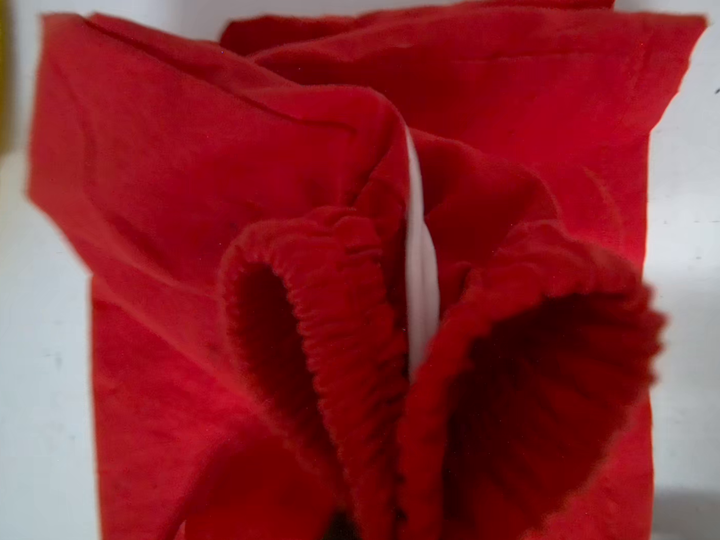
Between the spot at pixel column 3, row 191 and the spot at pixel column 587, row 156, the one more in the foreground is the spot at pixel column 587, row 156.
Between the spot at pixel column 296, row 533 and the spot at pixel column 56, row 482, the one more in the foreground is the spot at pixel column 296, row 533.
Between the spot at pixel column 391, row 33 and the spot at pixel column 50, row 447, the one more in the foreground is the spot at pixel column 391, row 33.
